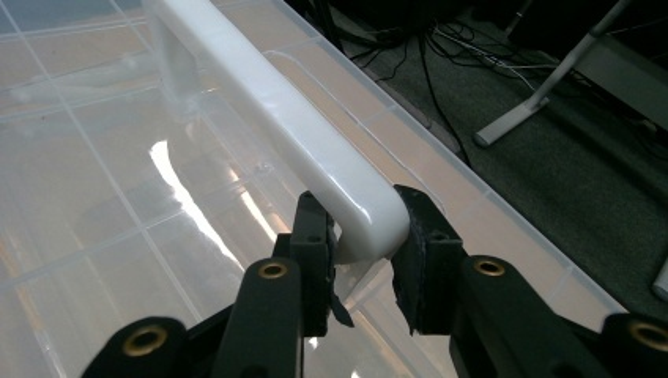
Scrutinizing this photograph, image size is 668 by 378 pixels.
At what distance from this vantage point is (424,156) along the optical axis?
38.7 centimetres

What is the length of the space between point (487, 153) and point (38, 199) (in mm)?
1381

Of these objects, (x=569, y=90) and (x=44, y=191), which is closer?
(x=44, y=191)

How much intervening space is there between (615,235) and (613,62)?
629 millimetres

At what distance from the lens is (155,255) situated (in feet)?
0.948

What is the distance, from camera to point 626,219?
50.90 inches

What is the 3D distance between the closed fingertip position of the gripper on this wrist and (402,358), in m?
0.217

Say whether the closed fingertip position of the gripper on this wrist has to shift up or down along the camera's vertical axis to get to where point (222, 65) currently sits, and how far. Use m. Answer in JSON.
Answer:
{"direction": "up", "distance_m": 0.052}

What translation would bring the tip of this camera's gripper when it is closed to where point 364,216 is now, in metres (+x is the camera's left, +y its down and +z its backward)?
(0.001, 0.001, 0.024)

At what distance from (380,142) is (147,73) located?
0.279 meters

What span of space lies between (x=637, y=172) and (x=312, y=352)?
1.754 metres

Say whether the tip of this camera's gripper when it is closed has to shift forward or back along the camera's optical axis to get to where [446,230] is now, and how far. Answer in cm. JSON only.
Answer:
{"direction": "back", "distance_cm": 3.2}

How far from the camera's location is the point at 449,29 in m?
1.750

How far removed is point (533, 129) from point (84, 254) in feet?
5.337

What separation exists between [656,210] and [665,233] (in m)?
0.103

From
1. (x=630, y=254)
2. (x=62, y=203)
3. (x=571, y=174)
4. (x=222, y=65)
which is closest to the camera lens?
(x=222, y=65)

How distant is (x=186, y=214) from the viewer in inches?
12.31

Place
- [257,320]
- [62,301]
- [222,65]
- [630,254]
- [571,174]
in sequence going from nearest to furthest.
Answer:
[257,320]
[222,65]
[62,301]
[630,254]
[571,174]

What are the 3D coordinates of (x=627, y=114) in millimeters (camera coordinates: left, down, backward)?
(-1371, -349, -1583)

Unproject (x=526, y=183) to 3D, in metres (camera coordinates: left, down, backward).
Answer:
(-0.745, -0.022, -1.311)

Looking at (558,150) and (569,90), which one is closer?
(558,150)

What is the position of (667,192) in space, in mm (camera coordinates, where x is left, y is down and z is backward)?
(-1365, 16, -1393)

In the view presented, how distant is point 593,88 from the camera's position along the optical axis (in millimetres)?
1642

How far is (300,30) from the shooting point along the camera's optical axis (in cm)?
46.7

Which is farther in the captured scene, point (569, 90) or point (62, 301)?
point (569, 90)

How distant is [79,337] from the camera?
25.0 centimetres

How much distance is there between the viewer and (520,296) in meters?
0.063
